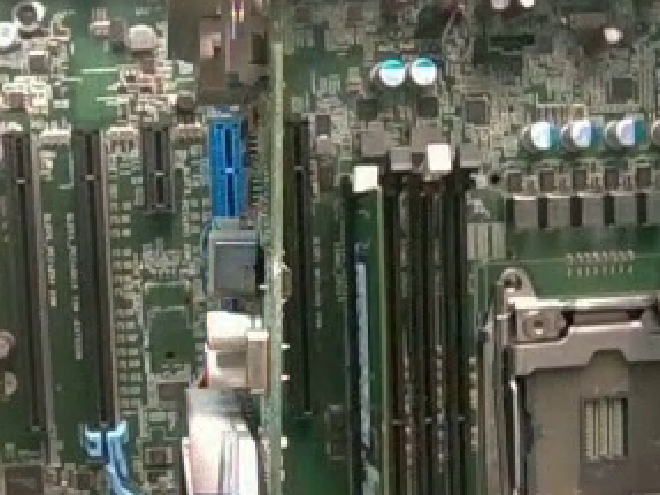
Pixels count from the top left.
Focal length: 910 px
(1) Judging from the image, how far is the point at (479, 97) from the point at (10, 328) (meters)?
Solution: The point at (479, 97) and the point at (10, 328) are 0.160 meters apart.
(2) What's the camera's distance to the point at (479, 97) (meters)?
Solution: Relative to the camera, the point at (479, 97) sits at a depth of 0.289 meters.
(3) Can you tell how far the point at (159, 256) is from the camera (meters)?
Solution: From the lens, the point at (159, 256) is about 0.273 meters away.
